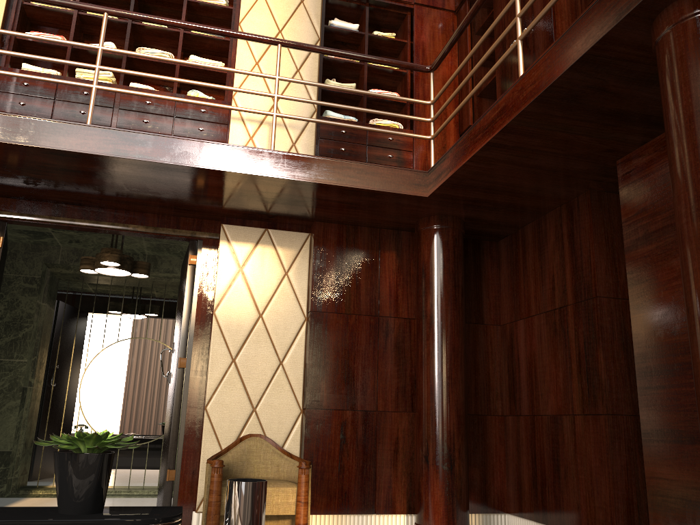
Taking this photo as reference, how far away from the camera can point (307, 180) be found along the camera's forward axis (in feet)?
11.1

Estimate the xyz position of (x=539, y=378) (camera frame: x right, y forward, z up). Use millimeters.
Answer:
(1153, 3686, -705)

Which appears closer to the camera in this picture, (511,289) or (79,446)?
(79,446)

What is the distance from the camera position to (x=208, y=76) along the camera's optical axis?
4.45m

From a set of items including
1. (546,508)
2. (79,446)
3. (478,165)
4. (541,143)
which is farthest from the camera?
(546,508)

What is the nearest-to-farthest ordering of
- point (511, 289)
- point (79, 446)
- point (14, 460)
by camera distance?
1. point (79, 446)
2. point (511, 289)
3. point (14, 460)

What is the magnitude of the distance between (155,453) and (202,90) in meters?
3.11

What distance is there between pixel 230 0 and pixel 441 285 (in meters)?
2.89

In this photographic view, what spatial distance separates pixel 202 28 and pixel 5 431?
350cm

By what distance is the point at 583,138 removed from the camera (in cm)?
280

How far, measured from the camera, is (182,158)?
3.24m

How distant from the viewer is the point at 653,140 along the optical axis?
8.15 ft

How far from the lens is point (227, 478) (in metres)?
3.41

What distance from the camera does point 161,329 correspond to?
5.56m

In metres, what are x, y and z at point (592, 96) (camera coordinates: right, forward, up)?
(0.98, 2.44, 0.67)

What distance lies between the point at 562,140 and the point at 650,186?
0.49 meters

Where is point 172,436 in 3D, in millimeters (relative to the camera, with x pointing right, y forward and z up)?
(-1097, 3748, -1076)

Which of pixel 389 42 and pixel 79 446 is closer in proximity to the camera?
pixel 79 446

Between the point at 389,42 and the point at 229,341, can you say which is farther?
the point at 389,42

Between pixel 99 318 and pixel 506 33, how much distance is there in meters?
4.24

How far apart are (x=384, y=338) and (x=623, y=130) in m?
1.94

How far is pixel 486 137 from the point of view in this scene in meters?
2.89

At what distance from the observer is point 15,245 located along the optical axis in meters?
5.11
